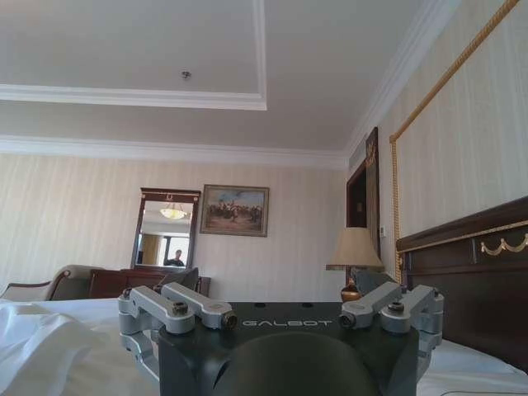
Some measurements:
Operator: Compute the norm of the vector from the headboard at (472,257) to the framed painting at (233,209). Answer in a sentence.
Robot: It's about 2.84 metres.
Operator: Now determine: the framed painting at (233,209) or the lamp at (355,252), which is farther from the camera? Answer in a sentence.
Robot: The framed painting, it's more distant.
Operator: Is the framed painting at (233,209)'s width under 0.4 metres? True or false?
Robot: false
